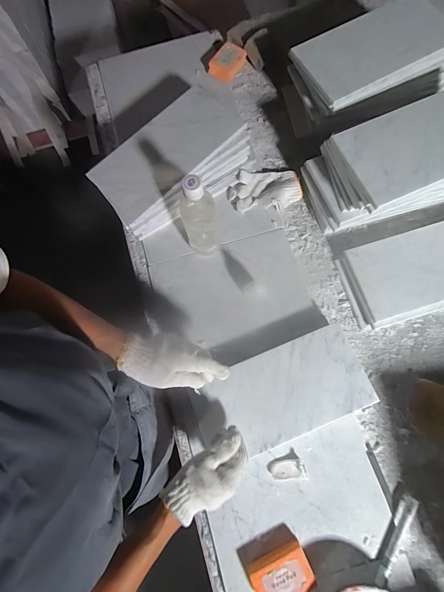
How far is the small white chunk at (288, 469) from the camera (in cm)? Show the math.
Edge pixels: (269, 471), (304, 468)
True size: about 6.0 cm
Size in the image = sqrt((304 - 269)^2 + (471 - 468)^2) = 35 px
Focal length: about 280 px
Distance = focal length * true size / size in the image = 280 * 6.0 / 35 = 48.0 cm
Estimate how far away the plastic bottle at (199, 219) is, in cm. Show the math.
Edge pixels: (190, 174), (206, 255)
True size: about 14.9 cm
Size in the image = sqrt((206 - 190)^2 + (255 - 174)^2) = 83 px
Distance = focal length * true size / size in the image = 280 * 14.9 / 83 = 50.3 cm
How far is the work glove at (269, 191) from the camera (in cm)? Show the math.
Edge pixels: (226, 192), (302, 192)
True size: about 16.8 cm
Size in the image = 302 - 226 = 76 px
Distance = focal length * true size / size in the image = 280 * 16.8 / 76 = 61.9 cm
